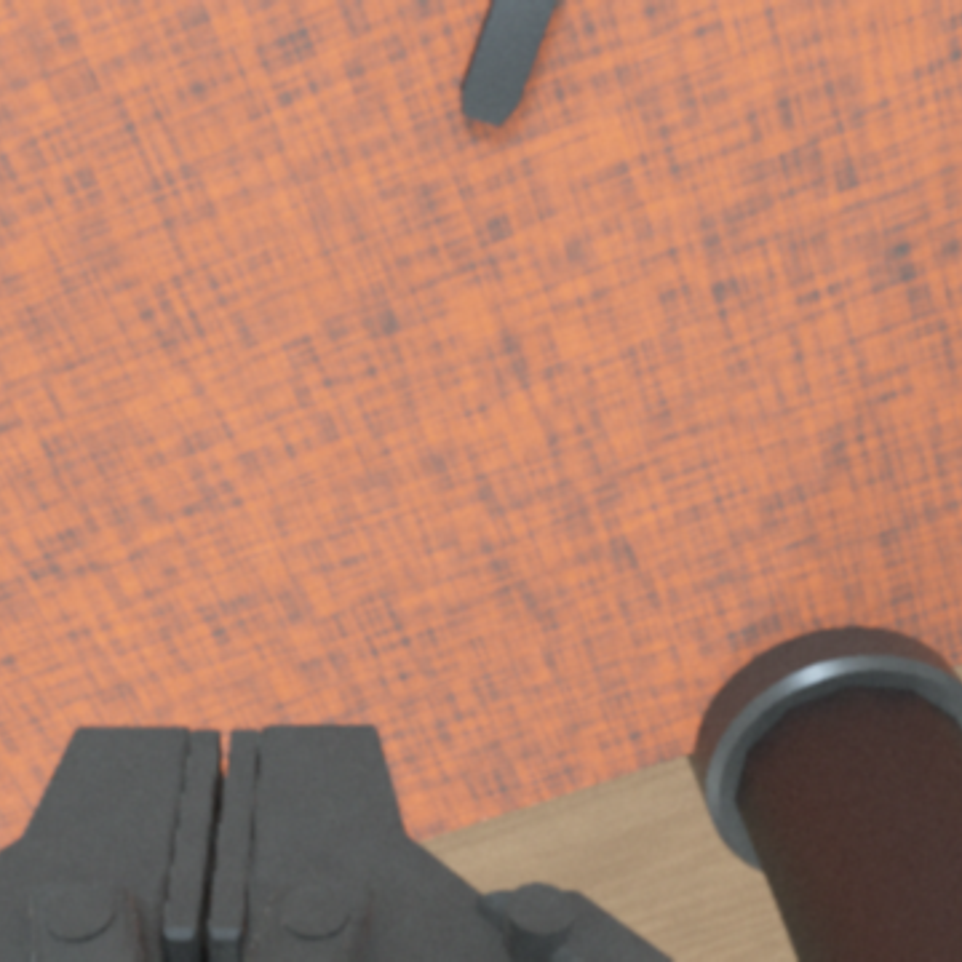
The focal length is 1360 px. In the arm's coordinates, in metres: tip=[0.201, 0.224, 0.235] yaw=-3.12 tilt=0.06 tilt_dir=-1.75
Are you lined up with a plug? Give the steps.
Plug: pixel (503, 57)
Going straight down, the gripper lands at: (293, 148)
Error right in the picture ≈ 0.053 m
Error up in the picture ≈ 0.024 m
Picture right, in the arm's axes = (cos(yaw), sin(yaw)) = (cos(-3.12), sin(-3.12)) = (-1.000, -0.022)
Picture up, in the arm's axes = (-sin(yaw), cos(yaw)) = (0.022, -1.000)
Move = error right * picture right + error up * picture up = 0.053 * (-1.000, -0.022) + 0.024 * (0.022, -1.000) = (-0.052, -0.025) m
New position = tip + move = (0.201, 0.224) + (-0.052, -0.025) = (0.149, 0.199) m
Distance to move = sqrt((-0.052)^2 + (-0.025)^2) = 0.058 m
Lined up (within 0.02 m)? 0.058 >= 0.02, so no
